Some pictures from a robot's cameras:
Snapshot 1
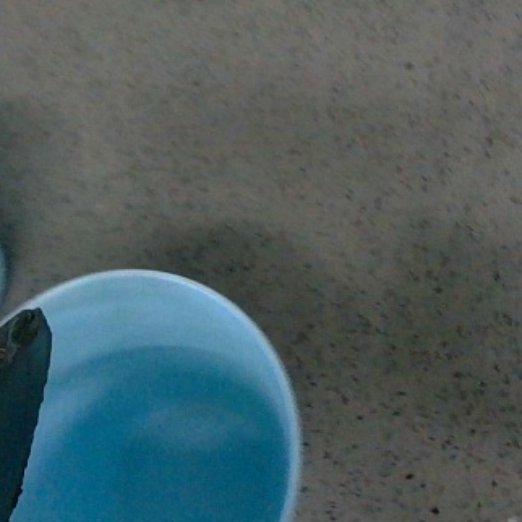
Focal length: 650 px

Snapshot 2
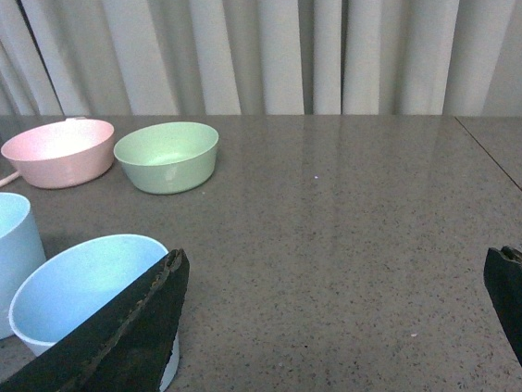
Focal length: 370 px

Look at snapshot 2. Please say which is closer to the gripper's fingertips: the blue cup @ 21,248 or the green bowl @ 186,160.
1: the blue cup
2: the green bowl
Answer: 1
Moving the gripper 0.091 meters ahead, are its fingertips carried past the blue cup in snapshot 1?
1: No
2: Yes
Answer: 2
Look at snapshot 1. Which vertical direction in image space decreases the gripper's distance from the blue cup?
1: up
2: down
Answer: 2
